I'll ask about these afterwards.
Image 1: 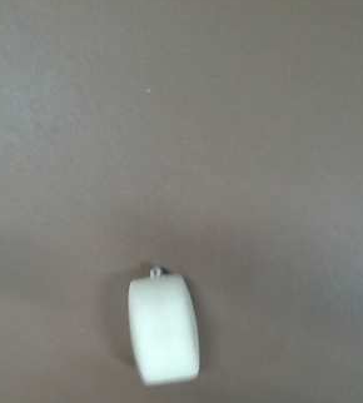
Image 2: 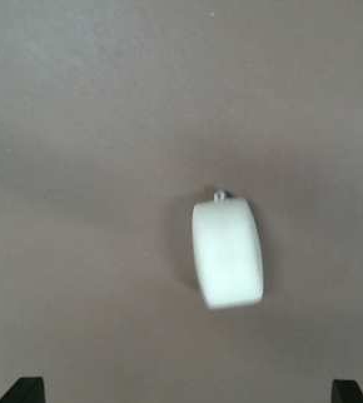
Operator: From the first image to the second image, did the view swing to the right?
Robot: no
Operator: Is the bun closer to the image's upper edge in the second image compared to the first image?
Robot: yes
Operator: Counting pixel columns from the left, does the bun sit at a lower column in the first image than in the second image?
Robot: yes
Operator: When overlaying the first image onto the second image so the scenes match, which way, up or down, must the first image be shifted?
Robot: up
